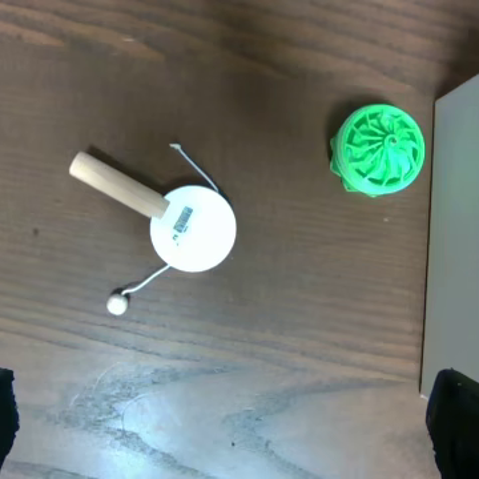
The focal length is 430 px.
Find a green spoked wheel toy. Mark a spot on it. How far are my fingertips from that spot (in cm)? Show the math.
Where the fingertips would meet: at (211, 393), depth ≈ 9.5 cm
Green spoked wheel toy: at (377, 144), depth ≈ 24.3 cm
Ahead = object depth - fingertip depth = 24.3 - 9.5 = 14.8 cm
Right of the fingertips ≈ 9.2 cm
Down from the fingertips ≈ -8.8 cm
Total distance = √(ahead² + right² + down²) = √(14.8² + 9.2² + (-8.8)²) = 19.5 cm
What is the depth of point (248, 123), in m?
0.267
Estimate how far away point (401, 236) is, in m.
0.270
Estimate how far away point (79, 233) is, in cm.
25.8
